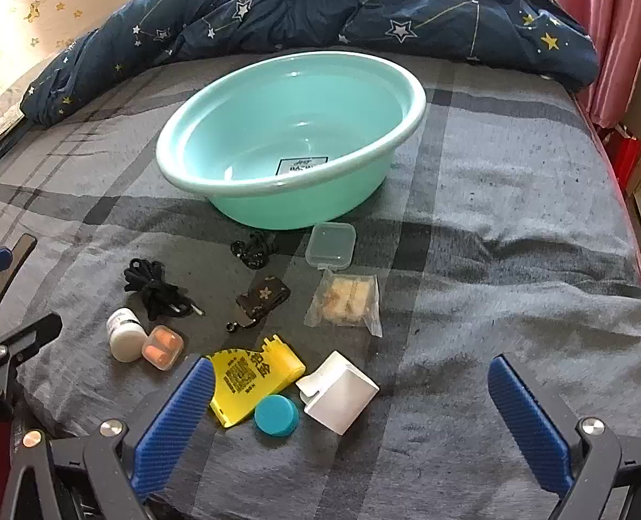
Point [172, 208] sits 14.5 inches from the camera.
From the look of it, point [370, 513] is 6.6 inches from the camera.
Point [405, 326] is at a depth of 9.7 inches.
Seen from the camera, point [179, 78] lies at a depth of 25.3 inches.
